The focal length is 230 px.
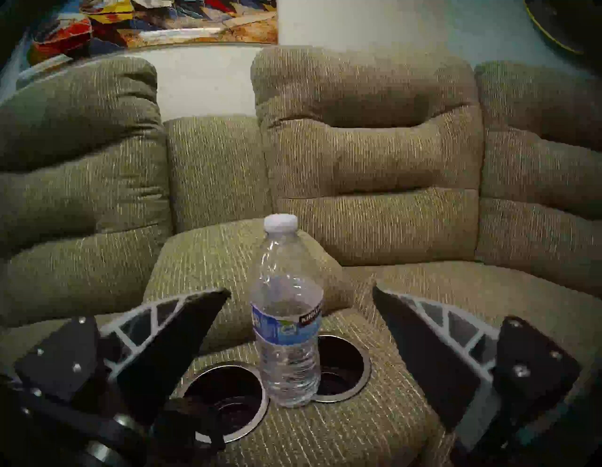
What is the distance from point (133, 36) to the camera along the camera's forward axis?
0.676m

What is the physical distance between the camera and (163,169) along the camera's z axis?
0.578 m

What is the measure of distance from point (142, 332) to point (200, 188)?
25.15 inches

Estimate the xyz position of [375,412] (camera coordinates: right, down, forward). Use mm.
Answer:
(81, 191, 210)

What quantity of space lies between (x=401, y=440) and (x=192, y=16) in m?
1.303

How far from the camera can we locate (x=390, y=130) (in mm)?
647

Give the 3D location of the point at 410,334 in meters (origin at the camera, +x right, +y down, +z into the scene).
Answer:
(0.043, 0.040, 0.081)

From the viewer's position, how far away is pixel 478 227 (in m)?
0.637

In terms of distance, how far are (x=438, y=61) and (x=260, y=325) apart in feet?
2.828

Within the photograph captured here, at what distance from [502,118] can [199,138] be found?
35.86 inches

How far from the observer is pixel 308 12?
2.900 ft

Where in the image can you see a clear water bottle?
(287,326)

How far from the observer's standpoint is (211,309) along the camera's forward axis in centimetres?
9.5

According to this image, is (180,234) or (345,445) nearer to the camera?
(345,445)

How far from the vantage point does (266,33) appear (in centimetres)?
86.2

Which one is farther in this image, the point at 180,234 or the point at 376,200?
the point at 376,200

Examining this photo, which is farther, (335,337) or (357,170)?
(357,170)

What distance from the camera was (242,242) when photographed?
0.432 meters
